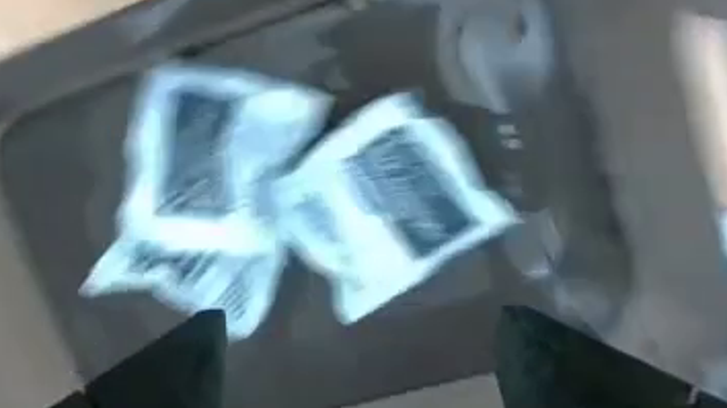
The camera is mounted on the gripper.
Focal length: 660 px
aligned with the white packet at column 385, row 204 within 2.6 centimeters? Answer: Yes
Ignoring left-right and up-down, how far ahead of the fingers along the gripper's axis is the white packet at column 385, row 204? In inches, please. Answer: Around 2.9 inches
